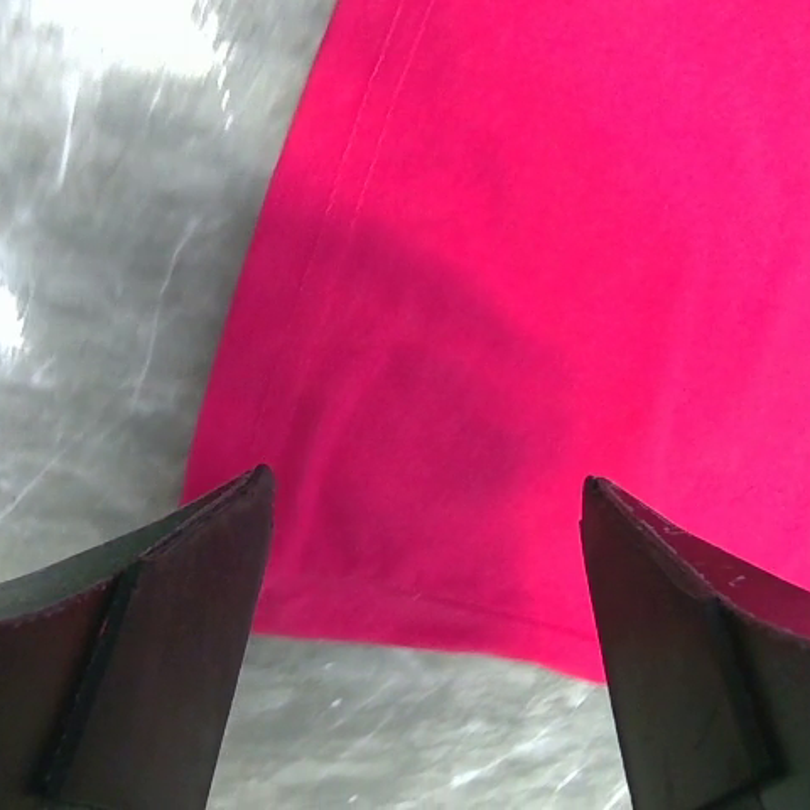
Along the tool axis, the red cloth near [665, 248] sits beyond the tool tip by 7.6cm.
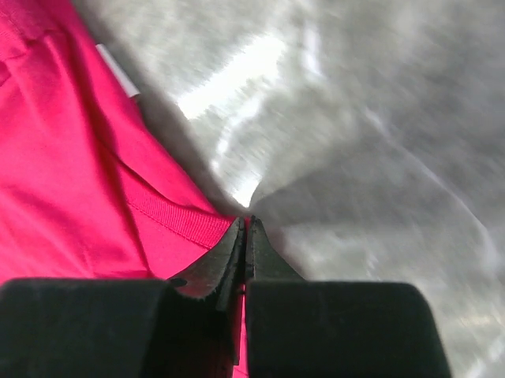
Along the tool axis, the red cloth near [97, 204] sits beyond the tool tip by 2.2cm.
